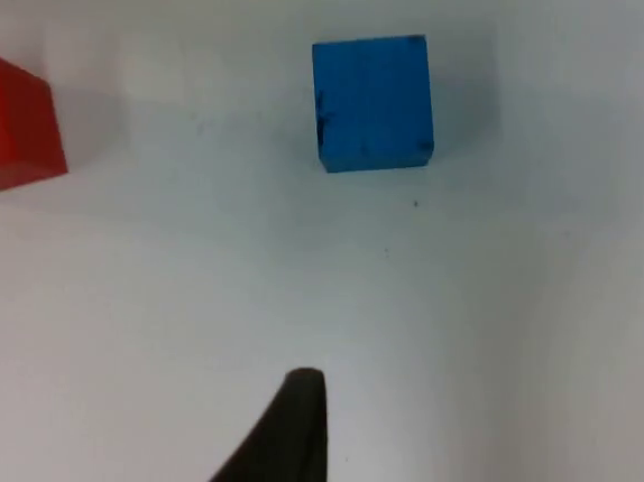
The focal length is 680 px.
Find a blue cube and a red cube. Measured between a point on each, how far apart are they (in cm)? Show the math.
Blue cube: pixel (373, 104), depth: about 29.0 cm
Red cube: pixel (25, 128), depth: about 30.7 cm
Offset across the image: about 15.5 cm
Depth offset = 30.7 - 29.0 = 1.7 cm
Total distance = sqrt(offset across the image^2 + depth offset^2) = sqrt(15.5^2 + 1.7^2) = 15.6 cm
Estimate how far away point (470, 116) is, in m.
0.340
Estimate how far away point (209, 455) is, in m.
0.331
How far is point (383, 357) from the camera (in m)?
0.332
